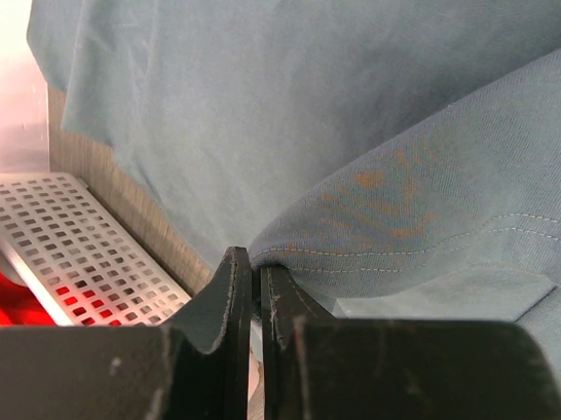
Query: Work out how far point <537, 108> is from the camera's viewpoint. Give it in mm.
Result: 146 mm or so.
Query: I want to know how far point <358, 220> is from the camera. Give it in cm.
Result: It's 15.8 cm away.
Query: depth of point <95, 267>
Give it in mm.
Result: Roughly 307 mm from the viewpoint.
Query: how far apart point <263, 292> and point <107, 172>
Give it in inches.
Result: My estimate is 12.0 in.
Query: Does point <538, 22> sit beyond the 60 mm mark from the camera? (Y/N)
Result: Y
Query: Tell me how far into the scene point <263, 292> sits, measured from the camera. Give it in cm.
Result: Roughly 10.0 cm.
